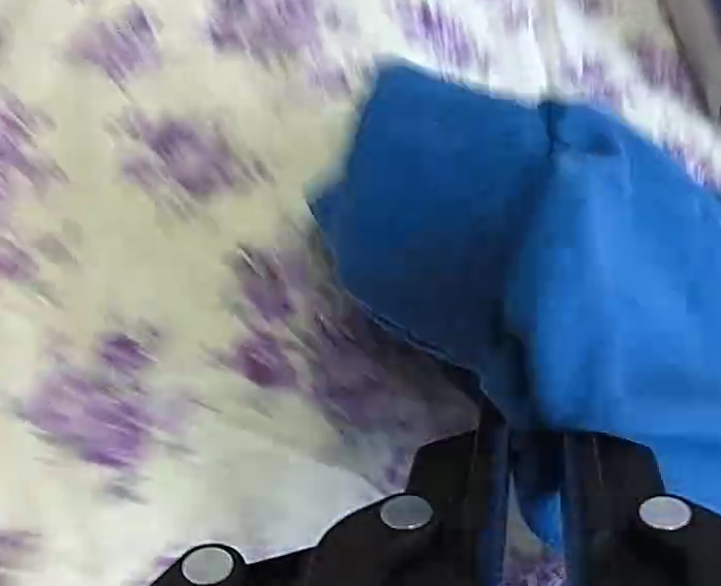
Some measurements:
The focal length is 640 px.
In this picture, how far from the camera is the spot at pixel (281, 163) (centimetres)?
Maybe 23.8cm.
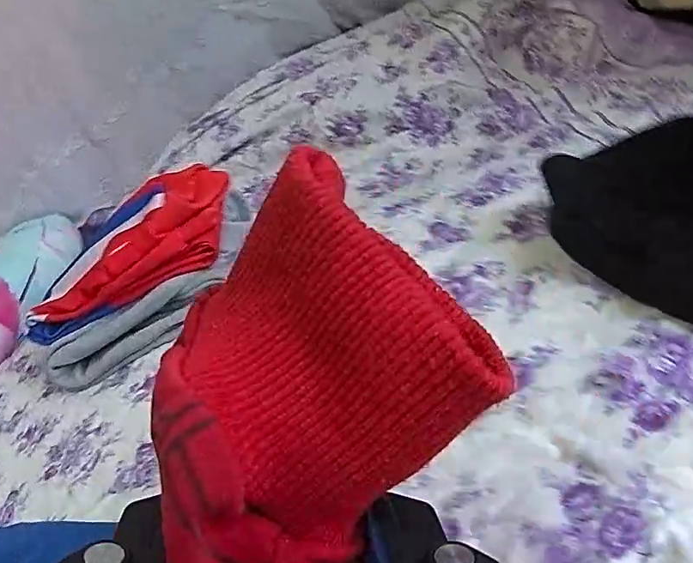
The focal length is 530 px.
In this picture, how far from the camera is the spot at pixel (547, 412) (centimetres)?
Maybe 21.4cm.
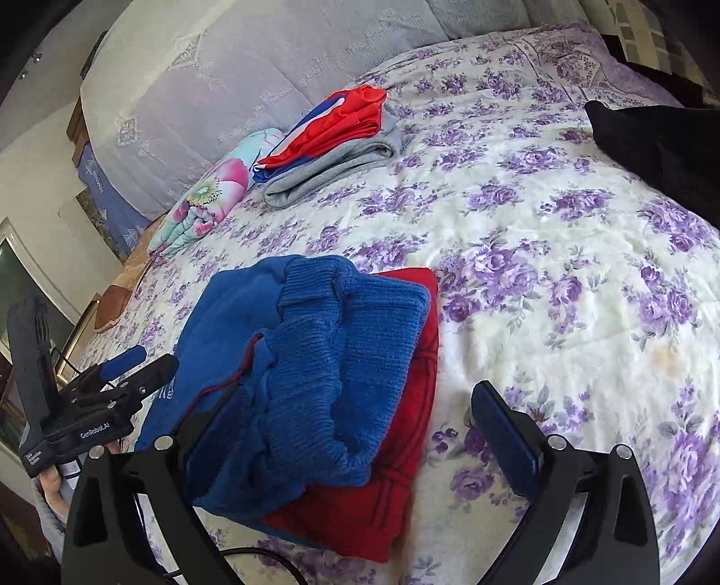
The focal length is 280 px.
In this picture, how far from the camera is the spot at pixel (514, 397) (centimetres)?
Maybe 9.7cm.
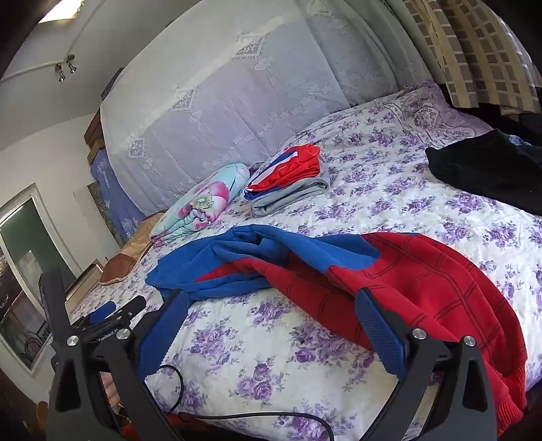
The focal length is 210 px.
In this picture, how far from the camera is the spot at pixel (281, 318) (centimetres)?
Maybe 23.7cm.
